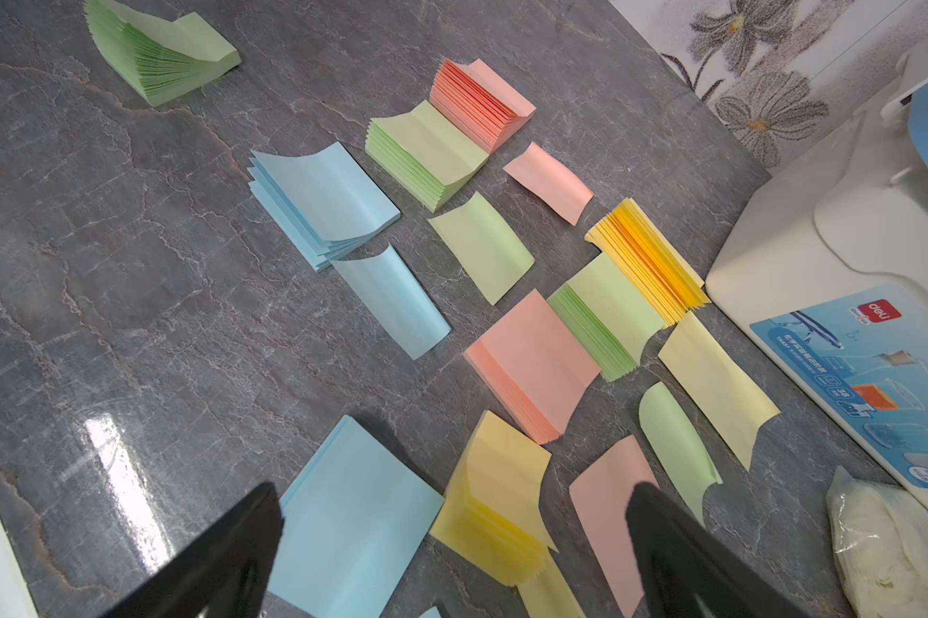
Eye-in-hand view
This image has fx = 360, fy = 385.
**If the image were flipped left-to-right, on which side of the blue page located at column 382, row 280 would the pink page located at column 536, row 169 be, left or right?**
Left

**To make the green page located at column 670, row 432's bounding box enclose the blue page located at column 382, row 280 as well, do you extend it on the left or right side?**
Left

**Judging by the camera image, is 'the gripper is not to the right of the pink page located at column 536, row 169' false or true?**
True

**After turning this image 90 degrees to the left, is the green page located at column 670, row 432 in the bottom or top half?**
Top

